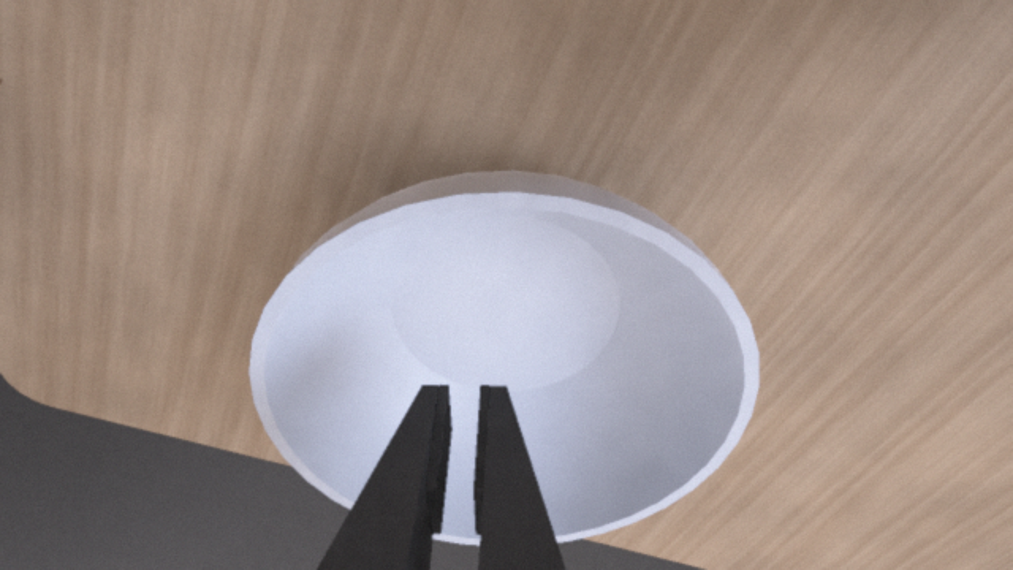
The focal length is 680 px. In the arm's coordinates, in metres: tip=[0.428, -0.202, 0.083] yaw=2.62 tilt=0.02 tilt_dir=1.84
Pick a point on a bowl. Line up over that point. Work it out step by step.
Bowl: pixel (524, 319)
Where the gripper would land: (474, 284)
Offset right in the picture ≈ 0.013 m
Offset up in the picture ≈ -0.011 m
Picture right, in the arm's axes = (cos(yaw), sin(yaw)) = (cos(2.62), sin(2.62)) = (-0.867, 0.498)
Picture up, in the arm's axes = (-sin(yaw), cos(yaw)) = (-0.498, -0.867)
Move = offset right * picture right + offset up * picture up = 0.013 * (-0.867, 0.498) + (-0.011) * (-0.498, -0.867) = (-0.006, 0.016) m
Goal = tip + move = (0.428, -0.202) + (-0.006, 0.016) = (0.422, -0.186) m
Distance to move = sqrt((-0.006)^2 + 0.016^2) = 0.017 m
Lined up to begin with (within 0.02 m)? 0.017 < 0.02, so yes
